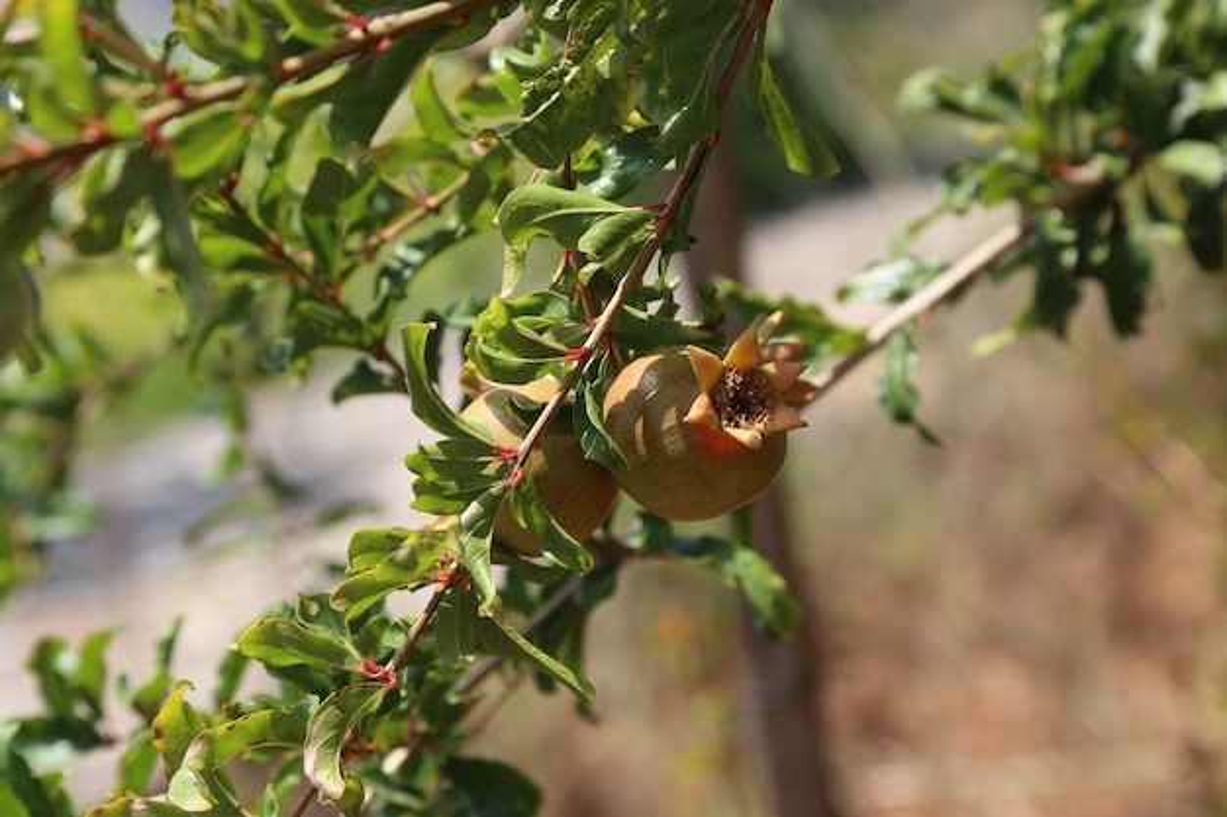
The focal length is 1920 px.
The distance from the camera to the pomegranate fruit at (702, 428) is 0.574 m.
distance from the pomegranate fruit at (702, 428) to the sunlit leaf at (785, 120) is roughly 0.107 m
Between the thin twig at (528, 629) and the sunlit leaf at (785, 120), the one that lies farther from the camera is the thin twig.
